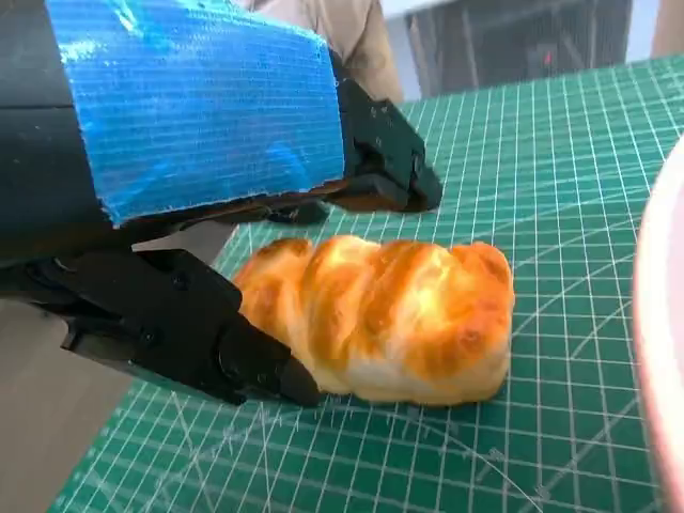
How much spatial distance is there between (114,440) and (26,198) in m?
0.176

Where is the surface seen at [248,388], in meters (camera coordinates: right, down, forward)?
(-0.021, 0.030, 0.097)

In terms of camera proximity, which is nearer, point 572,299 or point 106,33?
point 106,33

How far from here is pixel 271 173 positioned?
0.232 feet

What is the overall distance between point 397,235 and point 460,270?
0.083 meters

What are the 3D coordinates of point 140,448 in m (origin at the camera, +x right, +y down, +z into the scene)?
(-0.086, 0.081, 0.178)

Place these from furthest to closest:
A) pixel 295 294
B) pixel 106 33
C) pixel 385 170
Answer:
pixel 295 294, pixel 385 170, pixel 106 33

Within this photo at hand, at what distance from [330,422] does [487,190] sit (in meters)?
0.147

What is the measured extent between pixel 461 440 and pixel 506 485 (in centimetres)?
1.8

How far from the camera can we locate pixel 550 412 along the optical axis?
13.6 centimetres

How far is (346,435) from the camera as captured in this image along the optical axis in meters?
0.153

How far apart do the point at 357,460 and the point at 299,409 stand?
33 mm

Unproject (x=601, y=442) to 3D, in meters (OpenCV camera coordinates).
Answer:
(0.078, 0.055, 0.125)

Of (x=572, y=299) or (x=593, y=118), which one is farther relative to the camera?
(x=593, y=118)

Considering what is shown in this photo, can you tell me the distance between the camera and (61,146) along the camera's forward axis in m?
0.049

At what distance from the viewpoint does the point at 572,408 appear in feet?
0.440

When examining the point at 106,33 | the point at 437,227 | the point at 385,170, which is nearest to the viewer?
the point at 106,33

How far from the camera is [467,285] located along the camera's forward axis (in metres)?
0.139

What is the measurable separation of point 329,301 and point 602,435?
0.310 ft

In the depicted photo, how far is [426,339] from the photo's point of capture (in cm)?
13.2

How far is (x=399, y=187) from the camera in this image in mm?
121

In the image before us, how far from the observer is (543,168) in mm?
225

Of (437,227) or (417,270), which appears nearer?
(417,270)
